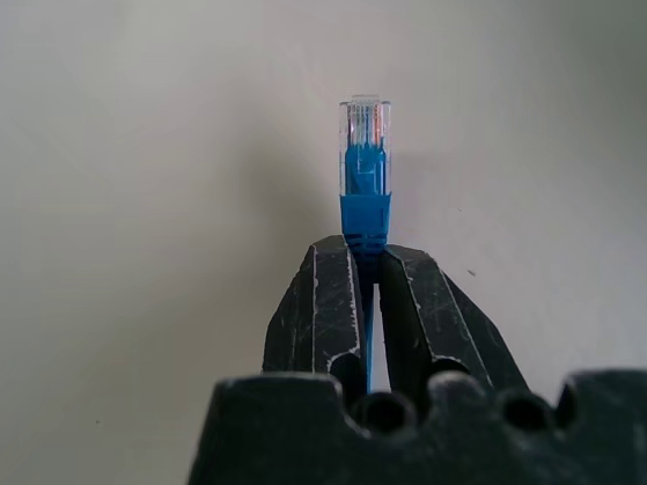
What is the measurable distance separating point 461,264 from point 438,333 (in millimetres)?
51

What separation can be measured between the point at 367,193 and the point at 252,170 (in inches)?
1.68

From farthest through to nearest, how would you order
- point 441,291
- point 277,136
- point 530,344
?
1. point 277,136
2. point 530,344
3. point 441,291

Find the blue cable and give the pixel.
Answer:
[365, 188]

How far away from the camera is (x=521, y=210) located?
0.12 m

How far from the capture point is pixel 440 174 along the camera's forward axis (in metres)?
0.12

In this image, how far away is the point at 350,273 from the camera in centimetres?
8.2

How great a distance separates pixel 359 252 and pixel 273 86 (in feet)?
0.21

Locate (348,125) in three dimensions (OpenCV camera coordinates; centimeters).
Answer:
(0.6, -2.7, 10.7)

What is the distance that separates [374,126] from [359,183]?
1.6cm

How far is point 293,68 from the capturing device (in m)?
0.14

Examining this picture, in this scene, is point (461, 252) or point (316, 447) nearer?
point (316, 447)

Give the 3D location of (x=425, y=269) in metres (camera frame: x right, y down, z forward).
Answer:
(0.020, 0.005, 0.091)

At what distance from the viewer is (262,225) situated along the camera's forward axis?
0.406 ft

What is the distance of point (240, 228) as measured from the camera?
12.4 centimetres

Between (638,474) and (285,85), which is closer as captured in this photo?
(638,474)

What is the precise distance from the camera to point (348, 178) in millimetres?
101

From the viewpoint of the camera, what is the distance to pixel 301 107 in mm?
134
